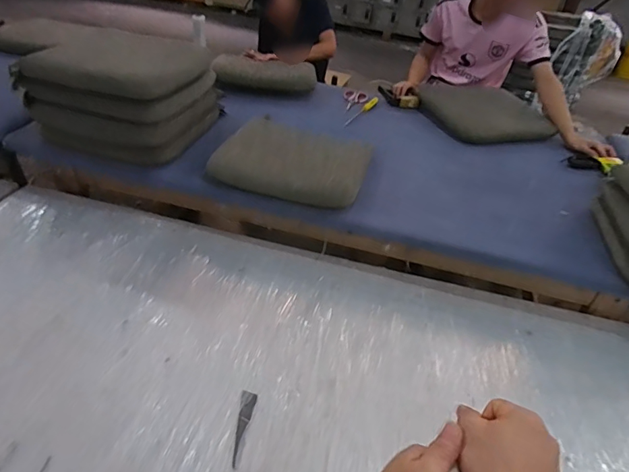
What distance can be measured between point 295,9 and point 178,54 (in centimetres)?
123.2

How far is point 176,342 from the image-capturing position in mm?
1056

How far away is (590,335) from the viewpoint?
1185 mm

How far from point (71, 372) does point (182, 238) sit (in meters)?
0.488

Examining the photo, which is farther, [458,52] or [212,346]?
[458,52]

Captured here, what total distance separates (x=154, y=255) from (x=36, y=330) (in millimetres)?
345

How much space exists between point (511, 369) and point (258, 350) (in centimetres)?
59.2

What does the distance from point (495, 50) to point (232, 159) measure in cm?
132.4

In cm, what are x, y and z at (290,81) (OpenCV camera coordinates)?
(-10.1, -64.0, 191.3)

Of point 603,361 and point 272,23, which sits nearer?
point 603,361

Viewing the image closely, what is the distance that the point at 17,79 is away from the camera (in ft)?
4.242

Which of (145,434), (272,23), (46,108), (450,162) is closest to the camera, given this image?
(145,434)

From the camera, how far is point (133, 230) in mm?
1344

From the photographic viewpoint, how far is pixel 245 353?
1043mm

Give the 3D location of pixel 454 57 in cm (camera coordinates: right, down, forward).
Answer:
(62.6, -79.7, 208.2)

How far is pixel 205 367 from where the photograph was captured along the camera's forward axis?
100.4cm

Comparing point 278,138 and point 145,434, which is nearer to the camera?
point 145,434

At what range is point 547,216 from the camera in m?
1.384

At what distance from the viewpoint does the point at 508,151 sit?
1707 millimetres

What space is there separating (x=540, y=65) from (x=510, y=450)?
185.8 centimetres

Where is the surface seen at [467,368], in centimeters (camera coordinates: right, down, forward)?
(35.7, 30.9, 108.0)

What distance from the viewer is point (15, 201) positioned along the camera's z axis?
1.390 metres

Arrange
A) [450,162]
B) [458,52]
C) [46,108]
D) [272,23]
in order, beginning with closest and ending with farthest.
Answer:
[46,108], [450,162], [458,52], [272,23]
